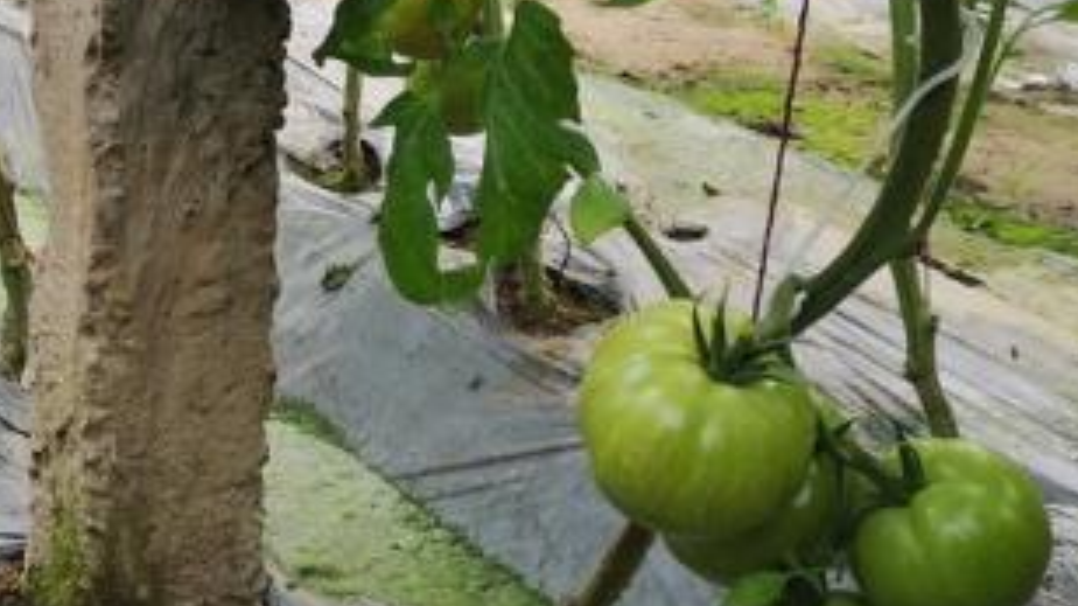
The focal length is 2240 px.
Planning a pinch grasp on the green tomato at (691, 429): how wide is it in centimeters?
8 cm

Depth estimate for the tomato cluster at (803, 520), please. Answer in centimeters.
76 cm

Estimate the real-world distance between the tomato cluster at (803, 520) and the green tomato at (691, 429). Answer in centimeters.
8 cm

